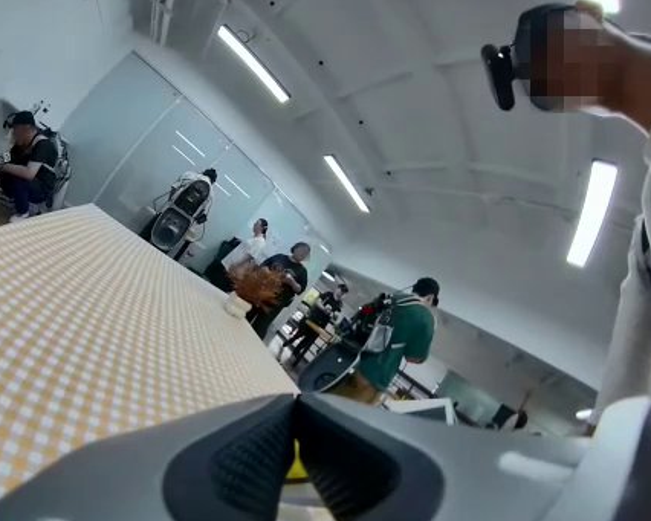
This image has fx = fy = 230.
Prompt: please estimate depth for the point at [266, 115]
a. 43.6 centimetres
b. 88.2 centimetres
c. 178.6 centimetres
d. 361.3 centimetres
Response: d. 361.3 centimetres

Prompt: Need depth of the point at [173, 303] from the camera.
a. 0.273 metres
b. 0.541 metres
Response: b. 0.541 metres

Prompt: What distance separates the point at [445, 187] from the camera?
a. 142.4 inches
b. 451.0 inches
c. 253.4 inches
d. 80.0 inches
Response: a. 142.4 inches

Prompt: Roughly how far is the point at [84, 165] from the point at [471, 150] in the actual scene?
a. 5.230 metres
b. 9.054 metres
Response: a. 5.230 metres

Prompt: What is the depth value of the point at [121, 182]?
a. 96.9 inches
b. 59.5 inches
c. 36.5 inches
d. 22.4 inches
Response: a. 96.9 inches

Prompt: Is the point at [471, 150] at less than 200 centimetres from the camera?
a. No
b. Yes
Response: a. No

